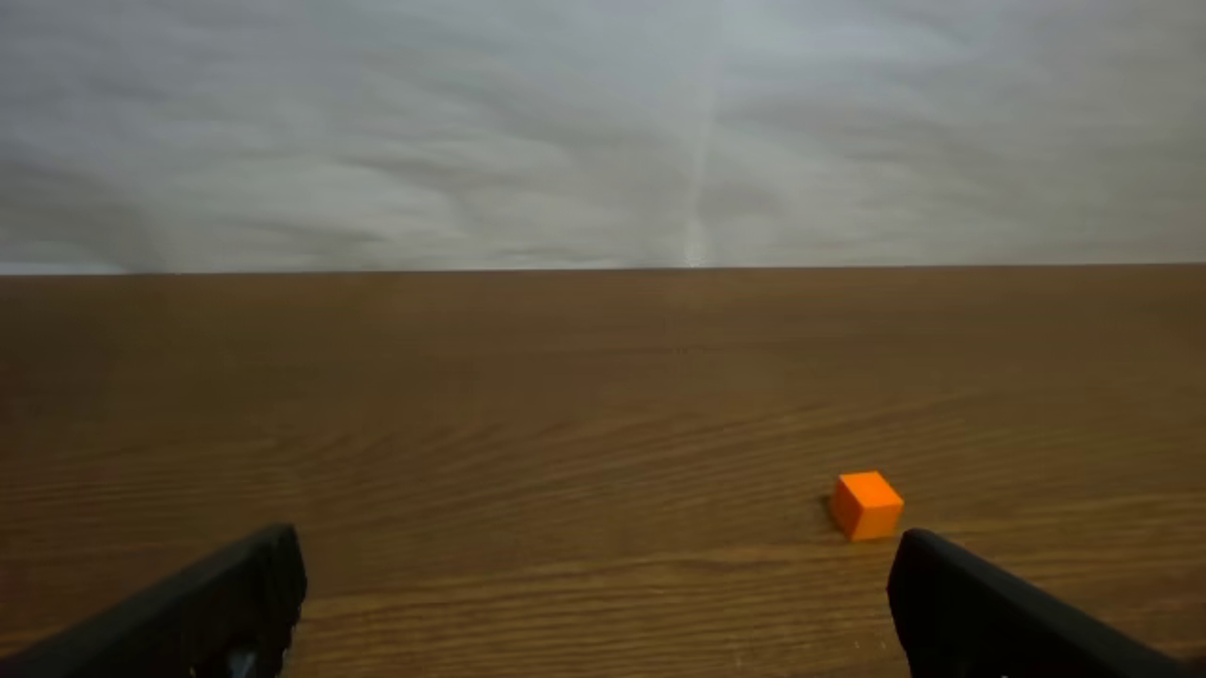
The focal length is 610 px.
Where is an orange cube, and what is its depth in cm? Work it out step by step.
Pixel: (863, 501)
Opposite edges: (866, 473), (866, 539)
Size in the image = 539 - 473 = 66 px
Actual size: about 3.7 cm
Distance from the camera = focal length * actual size / size in the image = 610 * 3.7 / 66 = 34.2 cm
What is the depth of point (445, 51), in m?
0.527
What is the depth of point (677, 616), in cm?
29.1
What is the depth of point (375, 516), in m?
0.333
